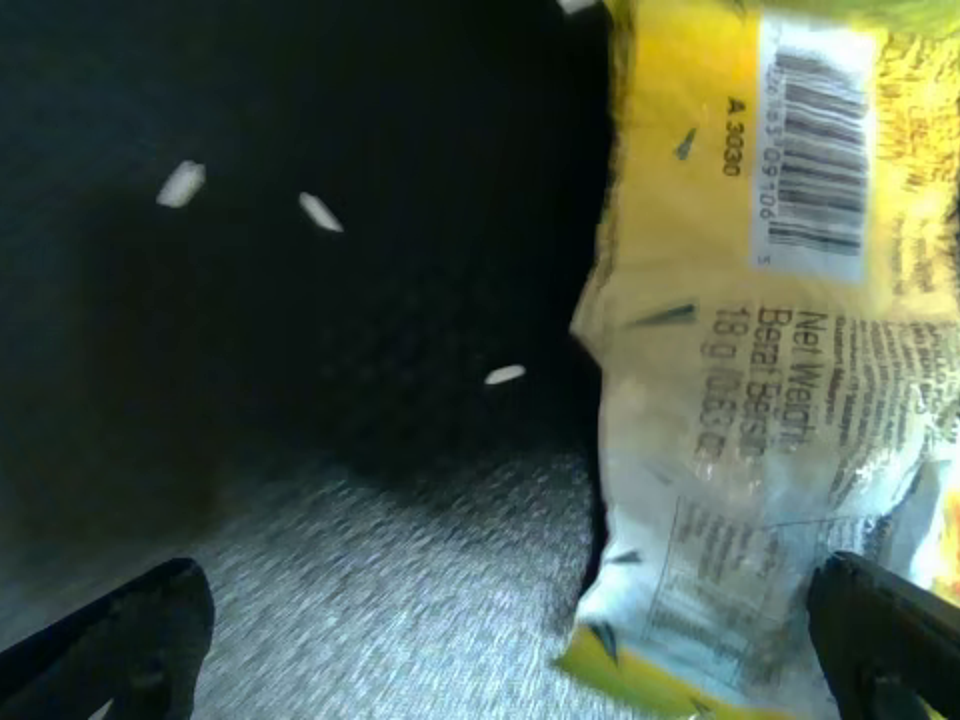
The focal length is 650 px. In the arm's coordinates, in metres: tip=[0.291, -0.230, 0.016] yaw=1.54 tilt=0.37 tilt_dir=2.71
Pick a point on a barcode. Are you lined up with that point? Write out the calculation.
Barcode: at (821, 211)
Where the gripper would land: (490, 536)
Offset right in the picture ≈ 0.042 m
Offset up in the picture ≈ 0.055 m
Picture right, in the arm's axes = (cos(yaw), sin(yaw)) = (cos(1.54), sin(1.54)) = (0.031, 1.000)
Picture up, in the arm's axes = (-sin(yaw), cos(yaw)) = (-1.000, 0.031)
Move = offset right × picture right + offset up × picture up = 0.042 × (0.031, 1.000) + 0.055 × (-1.000, 0.031) = (-0.054, 0.044) m
New position = tip + move = (0.291, -0.230) + (-0.054, 0.044) = (0.237, -0.186) m
Distance to move = √((-0.054)² + 0.044²) = 0.070 m
Lined up (within 0.02 m)? 0.070 ≥ 0.02, so no
